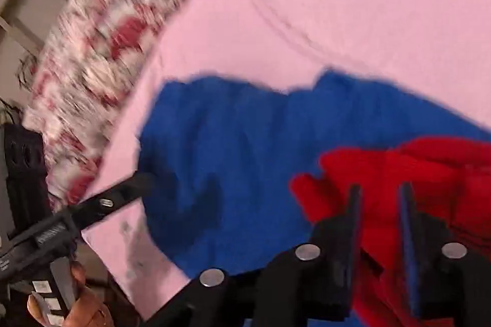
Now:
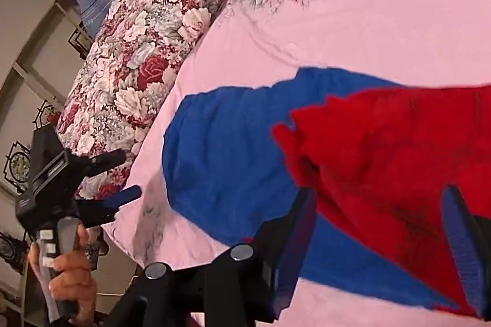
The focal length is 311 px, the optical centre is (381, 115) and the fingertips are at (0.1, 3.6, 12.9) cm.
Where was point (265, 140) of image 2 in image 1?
[275, 179]
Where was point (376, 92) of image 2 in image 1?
[450, 147]
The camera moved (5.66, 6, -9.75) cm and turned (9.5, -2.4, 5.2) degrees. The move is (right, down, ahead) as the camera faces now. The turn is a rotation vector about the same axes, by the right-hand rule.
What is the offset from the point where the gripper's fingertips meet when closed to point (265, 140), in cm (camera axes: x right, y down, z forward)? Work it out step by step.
Match in image 1: (275, 179)
Lens distortion: small
With the camera's turn undone = (275, 179) rotated by (-9.5, 2.4, -5.2) degrees = (293, 243)
Shift in y = 243 − 140 = 103 px
Pixels from centre = 243 − 115 = 128 px
Depth = (focal length × move down − pixels from centre × move ahead) ÷ shift = (311 × 6 − 128 × (-9.75)) ÷ 103 = (1866 − (-1248)) ÷ 103 = 3114 ÷ 103 = 30.2 cm
Right of the camera ≈ -11.9 cm
Down from the camera ≈ 2.6 cm
Offset = (right, down, depth) − fingertips = (-11.9, 2.6, 30.2) − (0.1, 3.6, 12.9) = (-12.0, -1.0, 17.3) cm
If I closed now, would that point be between the fingertips? no
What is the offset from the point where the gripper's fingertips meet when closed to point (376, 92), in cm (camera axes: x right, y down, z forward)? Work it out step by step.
Match in image 1: (450, 147)
Lens distortion: small
With the camera's turn undone = (450, 147) rotated by (-9.5, 2.4, -5.2) degrees = (471, 194)
Shift in y = 194 − 92 = 102 px
Pixels from centre = 194 − 115 = 79 px
Depth = (focal length × move down − pixels from centre × move ahead) ÷ shift = (311 × 6 − 79 × (-9.75)) ÷ 102 = (1866 − (-770.25)) ÷ 102 = 2636.25 ÷ 102 = 25.8 cm
Right of the camera = (x − centre x) × depth ÷ focal length = (376 − 381) × 25.8 ÷ 311 = -0.4 cm
Down from the camera = (y − centre y) × depth ÷ focal length = (92 − 115) × 25.8 ÷ 311 = -1.9 cm
Offset = (right, down, depth) − fingertips = (-0.4, -1.9, 25.8) − (0.1, 3.6, 12.9) = (-0.5, -5.5, 12.9) cm
If I closed now, would that point be between the fingertips? no
